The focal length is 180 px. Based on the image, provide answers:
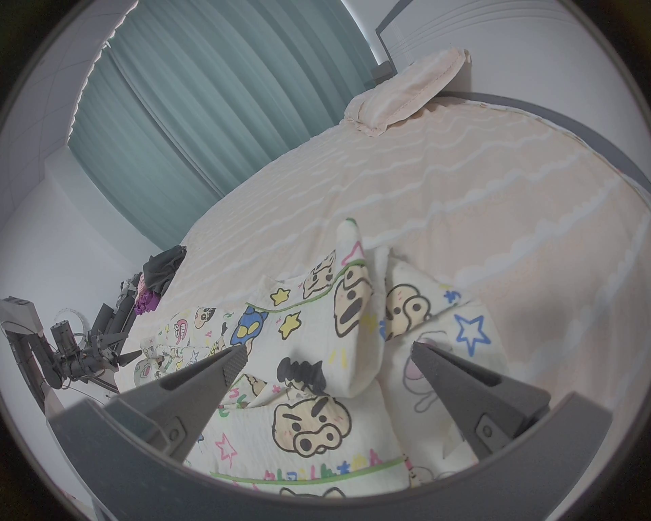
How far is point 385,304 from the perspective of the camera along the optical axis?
103 mm

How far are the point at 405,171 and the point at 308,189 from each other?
0.21 meters

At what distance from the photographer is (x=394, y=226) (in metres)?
0.18

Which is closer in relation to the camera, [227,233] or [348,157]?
[348,157]

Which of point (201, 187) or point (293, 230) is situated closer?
point (293, 230)

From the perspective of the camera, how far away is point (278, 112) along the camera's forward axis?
106.1cm

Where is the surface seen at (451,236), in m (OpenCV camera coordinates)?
(0.113, -0.021, 0.135)

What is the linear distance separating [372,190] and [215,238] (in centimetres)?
55.6

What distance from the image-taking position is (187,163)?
1.24 m

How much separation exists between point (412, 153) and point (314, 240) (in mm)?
235

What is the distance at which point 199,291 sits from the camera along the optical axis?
0.34 metres

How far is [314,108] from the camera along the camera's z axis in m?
1.06

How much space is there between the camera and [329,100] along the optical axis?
103.3cm

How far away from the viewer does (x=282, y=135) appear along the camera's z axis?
1194 millimetres

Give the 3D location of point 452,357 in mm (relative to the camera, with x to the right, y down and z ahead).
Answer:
(56, 42, 61)

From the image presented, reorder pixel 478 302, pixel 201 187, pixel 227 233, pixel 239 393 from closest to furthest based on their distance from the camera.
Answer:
1. pixel 478 302
2. pixel 239 393
3. pixel 227 233
4. pixel 201 187

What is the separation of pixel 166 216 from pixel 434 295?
2507mm

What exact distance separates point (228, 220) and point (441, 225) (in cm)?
67.3

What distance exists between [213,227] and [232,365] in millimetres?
809

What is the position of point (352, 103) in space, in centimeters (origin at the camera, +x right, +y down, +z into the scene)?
(13.5, -78.7, 69.0)

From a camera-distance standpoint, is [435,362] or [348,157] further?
[348,157]

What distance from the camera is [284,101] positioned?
1005 mm

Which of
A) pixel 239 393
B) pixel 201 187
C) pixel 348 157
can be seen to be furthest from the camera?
pixel 201 187
